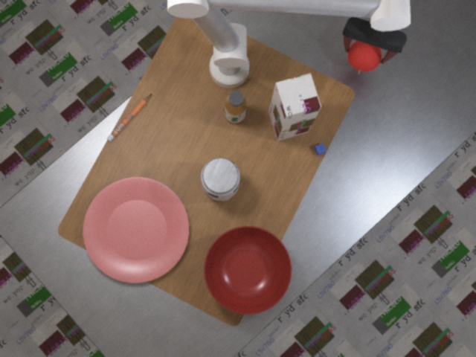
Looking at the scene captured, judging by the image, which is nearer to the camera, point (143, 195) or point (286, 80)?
point (286, 80)

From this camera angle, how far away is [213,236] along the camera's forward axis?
5.069 ft

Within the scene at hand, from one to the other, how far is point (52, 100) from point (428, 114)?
47.86 inches

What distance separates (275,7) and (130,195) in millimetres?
570

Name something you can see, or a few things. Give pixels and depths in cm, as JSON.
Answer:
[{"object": "box", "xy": [294, 106], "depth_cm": 136.3}, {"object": "plate", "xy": [135, 230], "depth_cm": 154.0}]

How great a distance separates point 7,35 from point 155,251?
1127mm

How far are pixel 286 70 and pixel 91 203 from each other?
52.6cm

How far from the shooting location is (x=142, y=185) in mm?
1547

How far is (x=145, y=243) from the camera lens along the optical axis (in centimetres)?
153.6

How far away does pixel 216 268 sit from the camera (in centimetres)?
151.3

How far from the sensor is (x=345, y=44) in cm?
147.2

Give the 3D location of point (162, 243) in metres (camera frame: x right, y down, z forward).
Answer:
(-0.163, 0.140, 1.536)

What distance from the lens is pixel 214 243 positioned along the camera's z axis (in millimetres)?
1481

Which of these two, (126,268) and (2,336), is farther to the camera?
(2,336)

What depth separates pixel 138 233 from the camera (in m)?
1.539

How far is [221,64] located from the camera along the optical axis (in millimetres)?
1452

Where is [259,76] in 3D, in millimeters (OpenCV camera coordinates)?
(48, -229, 1604)
